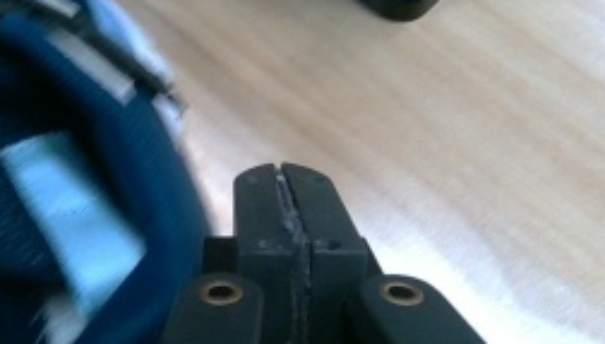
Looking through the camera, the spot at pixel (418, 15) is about 21.5 centimetres away.
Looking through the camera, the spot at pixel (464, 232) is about 18.3 centimetres away.
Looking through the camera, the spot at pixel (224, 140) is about 19.5 centimetres away.
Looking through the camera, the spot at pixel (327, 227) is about 8.6 centimetres away.
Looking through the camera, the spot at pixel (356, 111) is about 20.0 centimetres away.
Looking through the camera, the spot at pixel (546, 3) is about 22.0 centimetres away.
